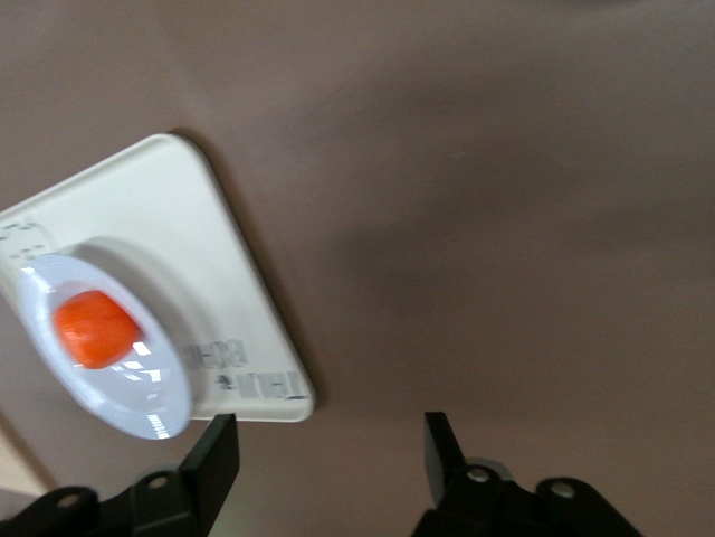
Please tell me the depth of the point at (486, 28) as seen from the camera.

about 21.2 centimeters

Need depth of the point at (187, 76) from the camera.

about 29.5 centimeters

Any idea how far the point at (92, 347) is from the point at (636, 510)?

about 46.7 centimeters

